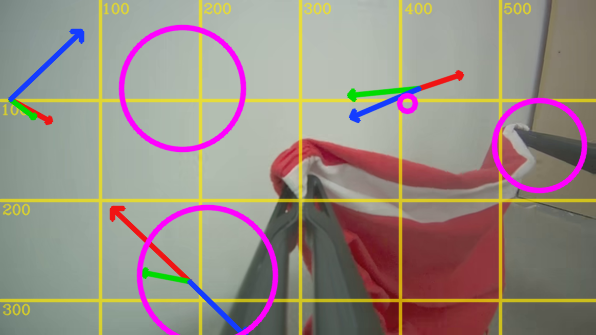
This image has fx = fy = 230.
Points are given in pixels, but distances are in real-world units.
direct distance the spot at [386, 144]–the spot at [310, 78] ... 29.2 cm.
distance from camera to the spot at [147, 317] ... 41.4 cm.
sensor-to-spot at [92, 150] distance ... 33.0 cm.
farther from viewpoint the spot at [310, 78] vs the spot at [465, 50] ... The spot at [465, 50].
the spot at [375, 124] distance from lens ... 59.2 cm.
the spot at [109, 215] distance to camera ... 35.6 cm.
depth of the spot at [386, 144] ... 62.6 cm.
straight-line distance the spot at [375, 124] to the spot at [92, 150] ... 58.8 cm.
